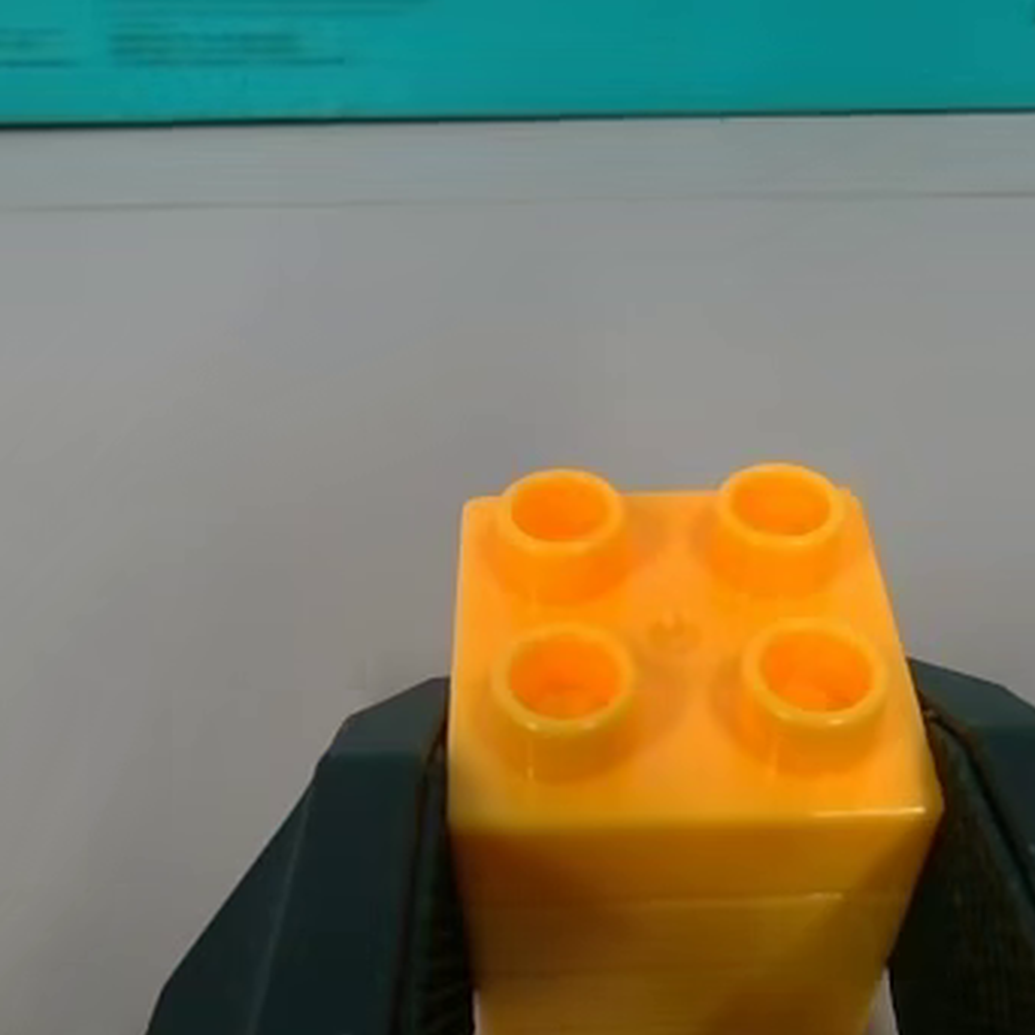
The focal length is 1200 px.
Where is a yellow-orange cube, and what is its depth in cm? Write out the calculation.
Location: (682, 779)
Edges: (448, 775), (929, 765)
Size in pixels = √((929 - 448)² + (775 - 765)²) = 481 px
Real size ≈ 3.1 cm
Distance = focal length · real size / size in pixels = 1200 · 3.1 / 481 = 7.7 cm
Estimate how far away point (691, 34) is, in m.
0.21
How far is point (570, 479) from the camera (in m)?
0.09
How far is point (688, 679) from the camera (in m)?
0.08
